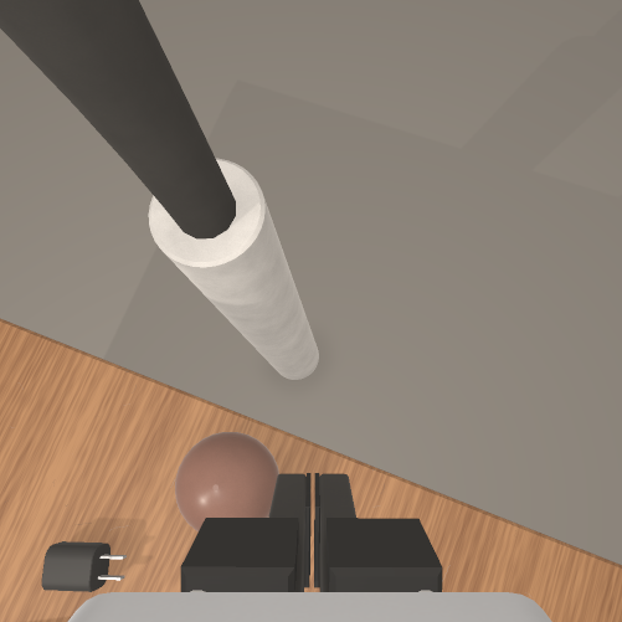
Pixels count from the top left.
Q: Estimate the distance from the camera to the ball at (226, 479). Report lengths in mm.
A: 324 millimetres
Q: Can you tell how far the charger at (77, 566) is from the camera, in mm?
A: 355 millimetres
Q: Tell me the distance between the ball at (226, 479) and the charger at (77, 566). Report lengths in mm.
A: 123 millimetres
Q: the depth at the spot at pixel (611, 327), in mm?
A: 1026 millimetres
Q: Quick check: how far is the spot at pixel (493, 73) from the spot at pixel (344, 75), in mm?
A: 320 millimetres
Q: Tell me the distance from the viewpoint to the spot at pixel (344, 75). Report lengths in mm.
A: 1205 millimetres
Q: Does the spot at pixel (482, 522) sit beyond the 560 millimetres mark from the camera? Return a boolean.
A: False
